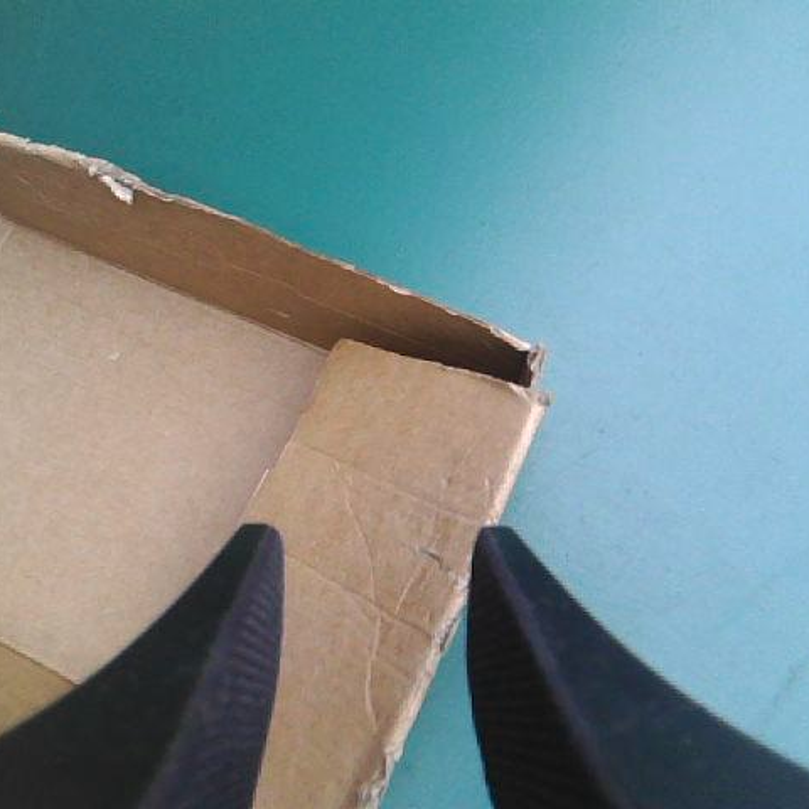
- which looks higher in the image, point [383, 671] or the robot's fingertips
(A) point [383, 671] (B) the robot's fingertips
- B
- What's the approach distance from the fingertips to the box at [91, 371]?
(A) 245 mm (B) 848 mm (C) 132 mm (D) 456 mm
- A
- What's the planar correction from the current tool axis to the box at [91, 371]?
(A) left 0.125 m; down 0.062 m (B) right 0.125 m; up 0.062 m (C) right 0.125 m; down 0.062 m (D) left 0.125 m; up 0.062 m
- A
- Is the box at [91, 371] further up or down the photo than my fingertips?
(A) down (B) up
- B
